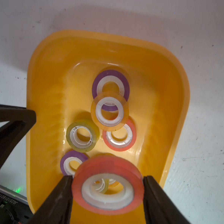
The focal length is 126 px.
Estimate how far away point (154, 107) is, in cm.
18.1
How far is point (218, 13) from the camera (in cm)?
15.0
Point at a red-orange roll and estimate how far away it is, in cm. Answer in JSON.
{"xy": [107, 165], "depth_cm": 8.3}
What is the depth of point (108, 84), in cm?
18.4
